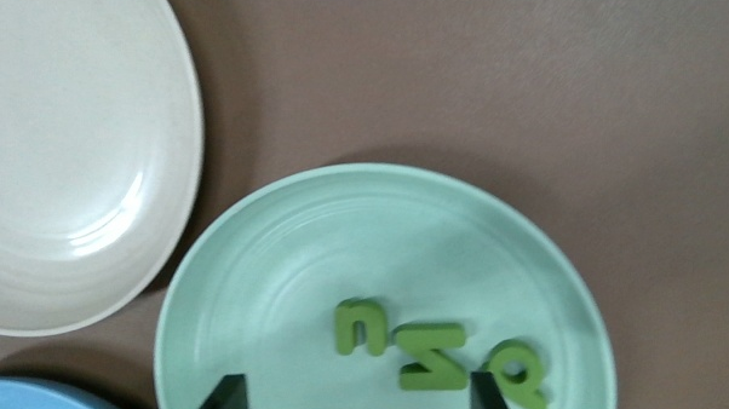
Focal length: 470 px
Q: With 2 cm more along my pointing direction, would I still be short of the green plate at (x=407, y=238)? Yes or no?
A: Yes.
